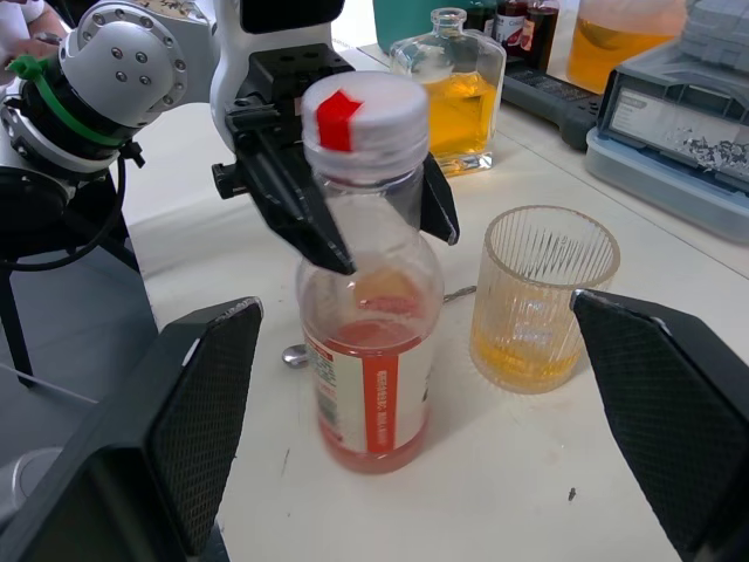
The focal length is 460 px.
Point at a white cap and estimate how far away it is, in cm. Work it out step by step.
Location: (365, 120)
Opposite edges: (303, 127), (427, 124)
Span in pixels = √((427 − 303)² + (127 − 124)²) = 124 px
Physical span ≈ 3.7 cm
Depth = focal length × physical span / span in pixels = 460 × 3.7 / 124 = 13.7 cm
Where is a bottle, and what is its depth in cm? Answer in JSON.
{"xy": [376, 210], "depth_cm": 14.8}
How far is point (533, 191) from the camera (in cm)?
43.6
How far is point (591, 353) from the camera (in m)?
0.10
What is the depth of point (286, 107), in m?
0.19
